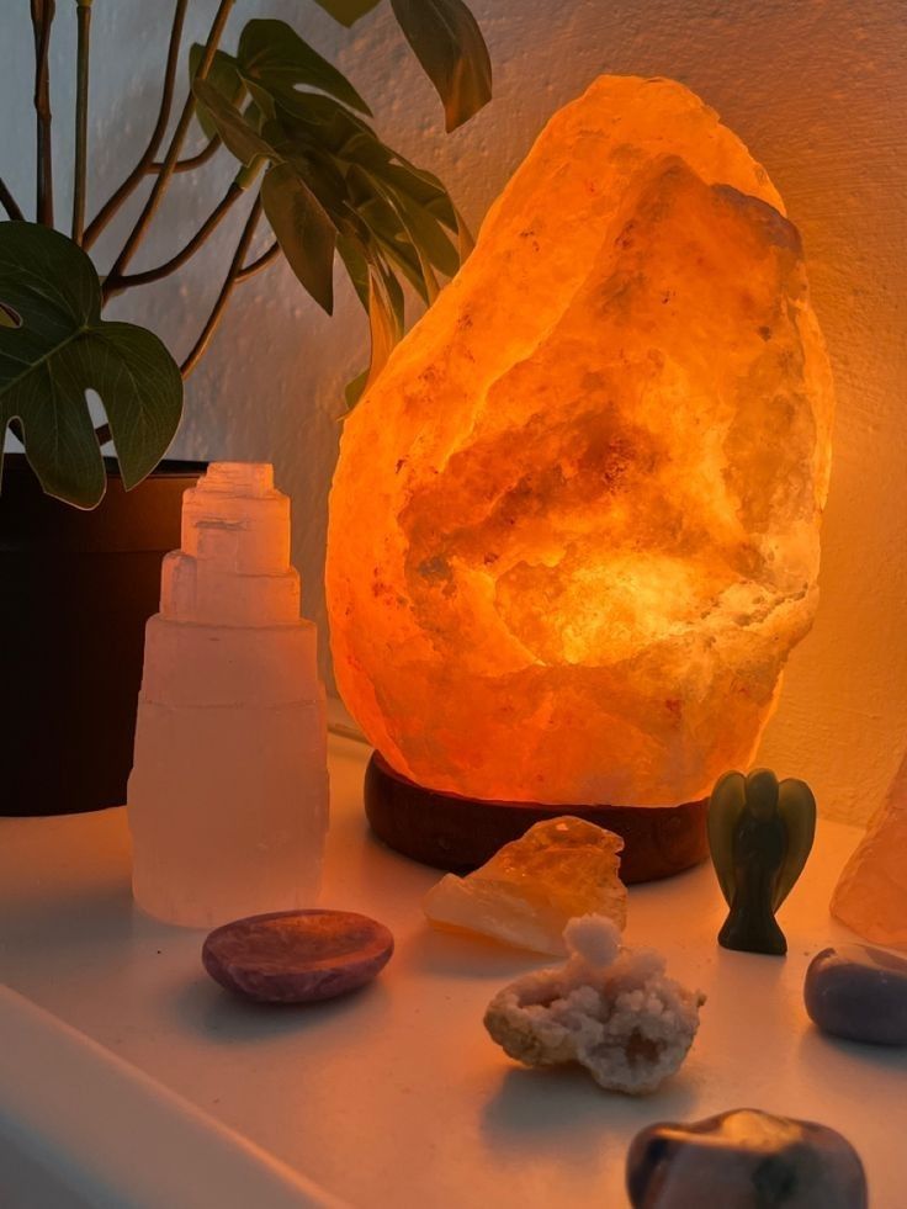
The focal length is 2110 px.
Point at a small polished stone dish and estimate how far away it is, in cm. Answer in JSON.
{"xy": [296, 955], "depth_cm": 53.2}
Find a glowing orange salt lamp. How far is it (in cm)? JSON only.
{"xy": [587, 496], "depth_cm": 59.7}
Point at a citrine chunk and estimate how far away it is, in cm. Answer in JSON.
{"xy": [537, 886], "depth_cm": 57.1}
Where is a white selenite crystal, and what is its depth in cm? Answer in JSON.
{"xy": [228, 717], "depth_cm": 57.9}
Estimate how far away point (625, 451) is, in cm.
59.6
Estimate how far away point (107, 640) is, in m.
0.670
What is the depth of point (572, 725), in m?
0.608
